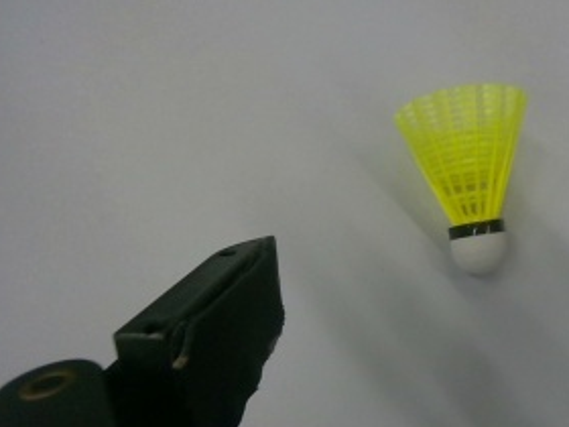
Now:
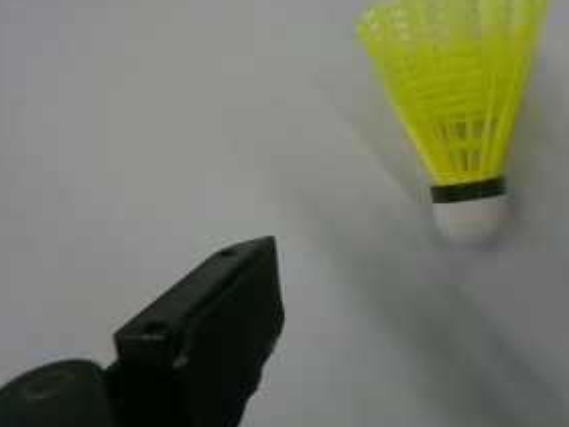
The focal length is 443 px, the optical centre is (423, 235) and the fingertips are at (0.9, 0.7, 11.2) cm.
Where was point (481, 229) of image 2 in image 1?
[489, 257]
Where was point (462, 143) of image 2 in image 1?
[472, 193]
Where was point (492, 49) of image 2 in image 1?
[494, 129]
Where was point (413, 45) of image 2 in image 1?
[439, 126]
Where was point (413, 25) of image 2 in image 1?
[439, 112]
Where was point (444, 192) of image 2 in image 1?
[458, 230]
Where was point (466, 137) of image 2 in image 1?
[475, 188]
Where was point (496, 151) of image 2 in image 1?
[498, 199]
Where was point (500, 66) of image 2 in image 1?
[499, 139]
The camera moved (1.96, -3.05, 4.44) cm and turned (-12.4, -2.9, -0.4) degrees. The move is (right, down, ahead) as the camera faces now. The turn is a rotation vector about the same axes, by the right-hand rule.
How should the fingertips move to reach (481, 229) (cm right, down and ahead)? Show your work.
Same point in image 1: (489, 257)
Lens distortion: small
Without the rotation = (489, 257) rotated by (12.4, 2.9, 0.4) degrees = (513, 161)
Shift in y = 161 − 229 = -68 px
Pixels from centre = 161 − 235 = -74 px
Depth = (focal length × move down − pixels from centre × move ahead) / shift = (443 × (-3.05) − (-74) × 4.44) / (-68) = (-1351.15 − (-328.56)) / (-68) = -1022.59 / (-68) = 15.0 cm
Right of the camera = (x − centre x) × depth / focal length = (481 − 423) × 15.0 / 443 = 2.0 cm
Down from the camera = (y − centre y) × depth / focal length = (229 − 235) × 15.0 / 443 = -0.2 cm
Offset = (right, down, depth) − fingertips = (2.0, -0.2, 15.0) − (0.9, 0.7, 11.2) = (1.1, -0.9, 3.8) cm
Is that point where the fingertips would close? no
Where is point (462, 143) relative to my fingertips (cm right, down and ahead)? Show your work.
Same point in image 1: (472, 193)
Lens distortion: small
Without the rotation = (472, 193) rotated by (12.4, 2.9, 0.4) degrees = (498, 92)
Shift in y = 92 − 143 = -51 px
Pixels from centre = 92 − 235 = -143 px
Depth = (focal length × move down − pixels from centre × move ahead) / shift = (443 × (-3.05) − (-143) × 4.44) / (-51) = (-1351.15 − (-634.92)) / (-51) = -716.23 / (-51) = 14.0 cm
Right of the camera = (x − centre x) × depth / focal length = (462 − 423) × 14.0 / 443 = 1.2 cm
Down from the camera = (y − centre y) × depth / focal length = (143 − 235) × 14.0 / 443 = -2.9 cm
Offset = (right, down, depth) − fingertips = (1.2, -2.9, 14.0) − (0.9, 0.7, 11.2) = (0.3, -3.6, 2.8) cm
Is that point where the fingertips would close? no
